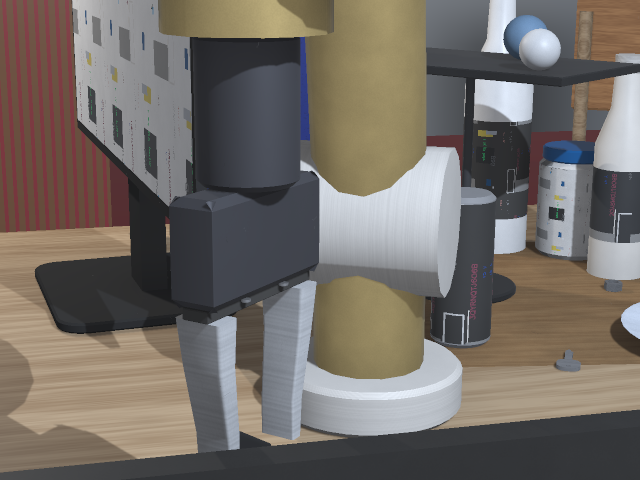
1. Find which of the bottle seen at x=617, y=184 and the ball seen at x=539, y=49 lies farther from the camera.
The bottle
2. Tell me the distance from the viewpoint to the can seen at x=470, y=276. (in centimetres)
About 100.1 cm
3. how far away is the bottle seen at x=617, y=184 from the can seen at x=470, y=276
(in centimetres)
About 28.4 cm
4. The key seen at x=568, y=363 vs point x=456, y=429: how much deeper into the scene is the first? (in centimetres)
About 39.4 cm
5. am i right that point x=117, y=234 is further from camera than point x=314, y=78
Yes
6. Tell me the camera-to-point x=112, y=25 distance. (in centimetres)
About 112.9 cm
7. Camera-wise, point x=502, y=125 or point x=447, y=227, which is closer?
Point x=447, y=227
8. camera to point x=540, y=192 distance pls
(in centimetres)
About 130.8 cm
